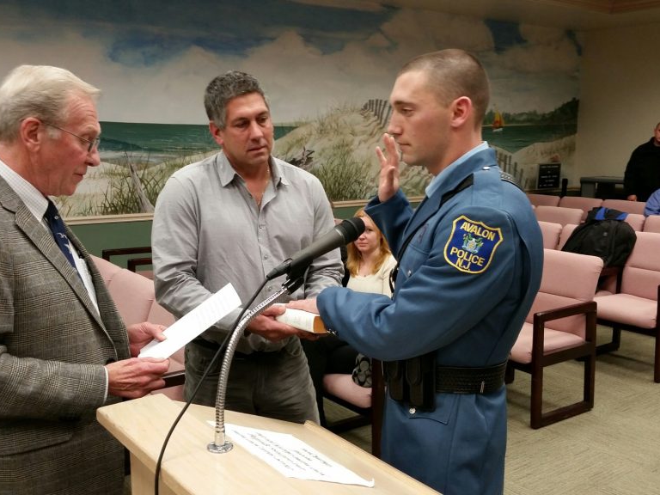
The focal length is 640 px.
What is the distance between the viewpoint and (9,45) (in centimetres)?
535

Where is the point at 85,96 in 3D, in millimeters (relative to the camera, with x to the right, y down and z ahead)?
(-535, -330, 1379)

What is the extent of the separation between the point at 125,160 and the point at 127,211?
1.60 feet

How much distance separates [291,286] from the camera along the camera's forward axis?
118cm

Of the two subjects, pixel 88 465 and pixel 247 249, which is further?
pixel 247 249

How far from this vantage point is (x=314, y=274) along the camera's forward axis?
2054mm

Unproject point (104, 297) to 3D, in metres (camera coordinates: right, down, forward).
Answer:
(-0.54, 0.12, 1.52)

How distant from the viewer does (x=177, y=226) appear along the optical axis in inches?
73.0

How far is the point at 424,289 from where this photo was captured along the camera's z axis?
4.12 feet

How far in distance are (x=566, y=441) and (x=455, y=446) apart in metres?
2.31

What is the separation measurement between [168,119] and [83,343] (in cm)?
515

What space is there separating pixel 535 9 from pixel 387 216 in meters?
7.73

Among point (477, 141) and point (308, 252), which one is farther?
point (477, 141)

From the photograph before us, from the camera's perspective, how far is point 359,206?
7.72m

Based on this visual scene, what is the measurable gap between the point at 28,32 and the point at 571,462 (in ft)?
17.3

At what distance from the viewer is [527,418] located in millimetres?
3648

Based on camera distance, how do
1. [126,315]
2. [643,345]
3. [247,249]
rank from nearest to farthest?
[247,249]
[126,315]
[643,345]

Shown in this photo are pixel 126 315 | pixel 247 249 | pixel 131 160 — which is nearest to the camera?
pixel 247 249

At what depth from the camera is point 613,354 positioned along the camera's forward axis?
4813 mm

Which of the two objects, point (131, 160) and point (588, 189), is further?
point (588, 189)

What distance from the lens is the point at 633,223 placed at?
19.9 feet

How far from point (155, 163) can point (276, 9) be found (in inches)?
85.4

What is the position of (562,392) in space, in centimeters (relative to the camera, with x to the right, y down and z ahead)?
(146, 91, 407)
